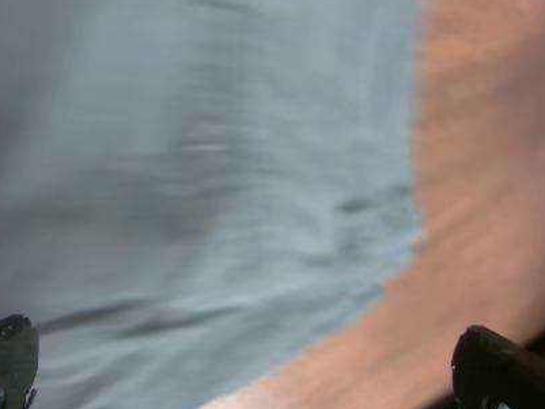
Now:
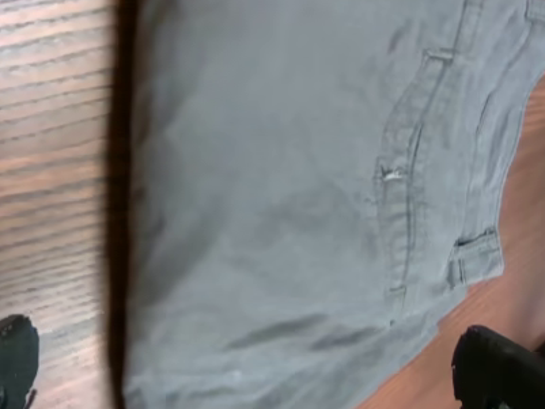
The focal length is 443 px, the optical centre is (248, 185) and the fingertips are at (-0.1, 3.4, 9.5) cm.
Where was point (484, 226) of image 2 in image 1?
[382, 185]
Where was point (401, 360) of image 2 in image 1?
[320, 330]
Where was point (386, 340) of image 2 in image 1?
[274, 314]
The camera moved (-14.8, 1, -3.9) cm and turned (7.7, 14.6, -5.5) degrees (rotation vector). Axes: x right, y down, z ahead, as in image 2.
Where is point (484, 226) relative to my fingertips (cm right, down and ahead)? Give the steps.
In image 1: (382, 185)
Lens distortion: small
With the camera's turn undone = (382, 185) rotated by (-7.7, -14.6, 5.5) degrees = (263, 251)
Disparity in x = 263 - 484 = -221 px
Pixels from centre = 263 - 248 = 15 px
Depth = (focal length * move right - pixels from centre * move ahead) / disparity = (443 * (-14.8) - 15 * (-3.9)) / (-221) = (-6556.4 - (-58.5)) / (-221) = -6497.9 / (-221) = 29.4 cm
Right of the camera = (x - centre x) * depth / focal length = (484 - 248) * 29.4 / 443 = 15.7 cm
Down from the camera = (y - centre y) * depth / focal length = (226 - 185) * 29.4 / 443 = 2.7 cm
Offset = (right, down, depth) - fingertips = (15.7, 2.7, 29.4) - (-0.1, 3.4, 9.5) = (15.8, -0.7, 19.9) cm
Between the fingers? no
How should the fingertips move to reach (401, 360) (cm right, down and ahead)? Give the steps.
In image 1: (320, 330)
Lens distortion: small
With the camera's turn undone = (320, 330) rotated by (-7.7, -14.6, 5.5) degrees = (189, 400)
Disparity in x = 189 - 401 = -212 px
Pixels from centre = 189 - 248 = -59 px
Depth = (focal length * move right - pixels from centre * move ahead) / disparity = (443 * (-14.8) - (-59) * (-3.9)) / (-212) = (-6556.4 - 230.1) / (-212) = -6786.5 / (-212) = 32.0 cm
Right of the camera: about 11.1 cm
Down from the camera: about 12.8 cm
Offset = (right, down, depth) - fingertips = (11.1, 12.8, 32.0) - (-0.1, 3.4, 9.5) = (11.2, 9.4, 22.5) cm
Between the fingers? no
